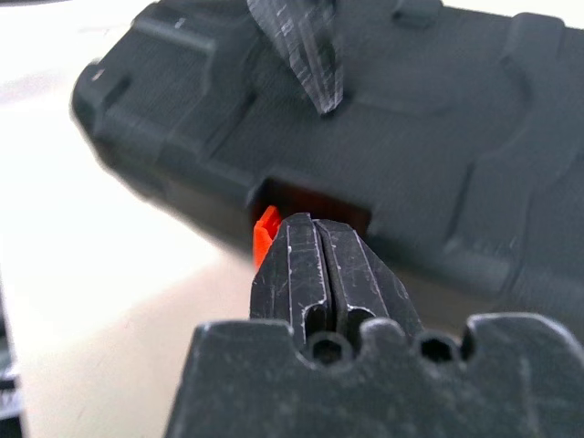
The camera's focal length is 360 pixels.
**Give the pixel coordinates of the small orange latch.**
(x=264, y=234)

